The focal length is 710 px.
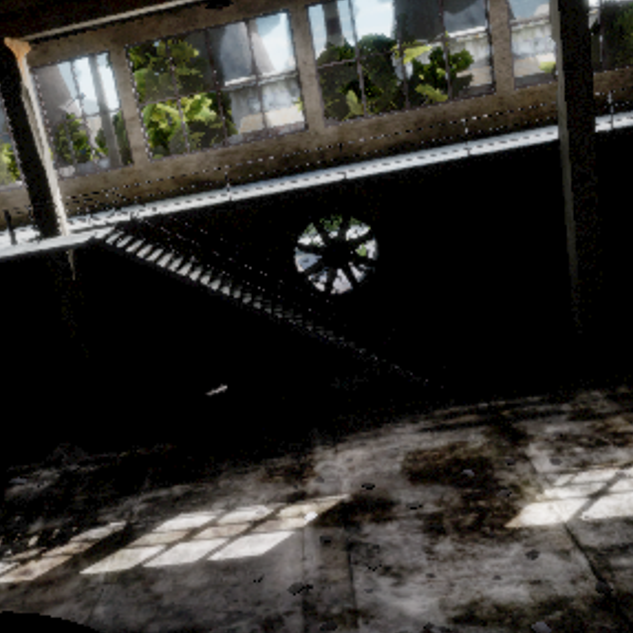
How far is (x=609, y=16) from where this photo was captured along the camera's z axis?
31.5 m

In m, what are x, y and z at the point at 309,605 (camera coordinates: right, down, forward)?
(-0.14, 3.40, 8.50)

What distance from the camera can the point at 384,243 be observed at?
1680 centimetres

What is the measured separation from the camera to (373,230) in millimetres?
16591

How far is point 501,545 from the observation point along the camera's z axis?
917 cm

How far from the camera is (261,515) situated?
10451 mm

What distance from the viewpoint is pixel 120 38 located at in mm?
15179

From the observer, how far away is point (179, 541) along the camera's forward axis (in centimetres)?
1005

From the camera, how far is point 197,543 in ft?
32.6

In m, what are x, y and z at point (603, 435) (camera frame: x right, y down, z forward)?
(4.19, 1.77, 11.41)

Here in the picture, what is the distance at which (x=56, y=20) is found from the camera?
1221 centimetres

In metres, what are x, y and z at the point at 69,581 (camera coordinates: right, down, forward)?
(-3.45, 3.66, 9.44)

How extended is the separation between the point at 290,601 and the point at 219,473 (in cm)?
356

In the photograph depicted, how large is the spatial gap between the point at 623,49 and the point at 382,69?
10641mm

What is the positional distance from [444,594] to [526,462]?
10.3ft
